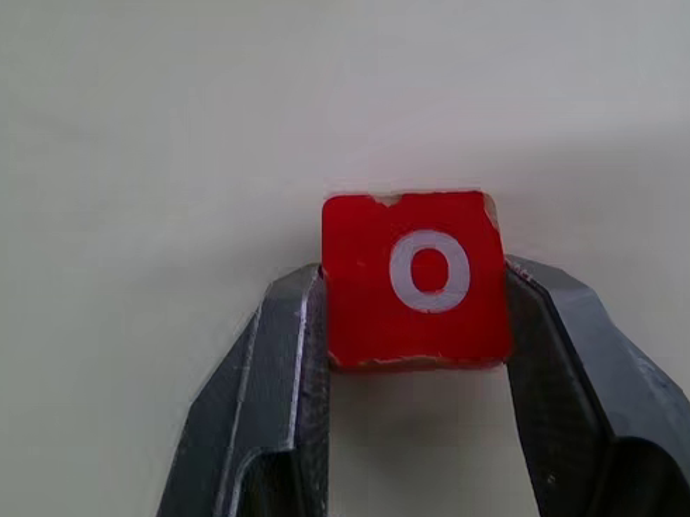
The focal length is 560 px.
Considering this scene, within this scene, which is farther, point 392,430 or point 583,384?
point 392,430

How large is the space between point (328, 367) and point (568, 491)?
0.039 metres

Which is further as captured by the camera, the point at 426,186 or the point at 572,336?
the point at 426,186

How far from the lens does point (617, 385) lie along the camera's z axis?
6.2cm

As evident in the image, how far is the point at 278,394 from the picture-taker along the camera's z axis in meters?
0.066

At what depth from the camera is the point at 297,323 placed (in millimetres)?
75

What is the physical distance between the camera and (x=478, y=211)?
3.87 inches

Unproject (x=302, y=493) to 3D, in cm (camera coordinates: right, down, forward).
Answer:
(-0.5, 2.7, 6.4)

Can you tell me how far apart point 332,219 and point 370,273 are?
12 millimetres

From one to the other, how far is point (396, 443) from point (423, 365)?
0.047 feet

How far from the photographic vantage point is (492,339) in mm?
91

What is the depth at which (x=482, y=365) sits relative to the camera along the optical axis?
94 millimetres

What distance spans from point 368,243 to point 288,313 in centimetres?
2.5

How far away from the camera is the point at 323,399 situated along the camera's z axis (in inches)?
3.14

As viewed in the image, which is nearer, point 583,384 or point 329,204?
point 583,384

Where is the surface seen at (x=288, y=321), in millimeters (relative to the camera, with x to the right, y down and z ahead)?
(-7, 8, 75)

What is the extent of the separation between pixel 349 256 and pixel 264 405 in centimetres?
3.7

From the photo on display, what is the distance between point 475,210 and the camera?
98 mm

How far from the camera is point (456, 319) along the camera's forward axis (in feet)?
0.303

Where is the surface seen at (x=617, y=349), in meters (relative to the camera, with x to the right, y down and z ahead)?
(0.033, 0.011, 0.066)
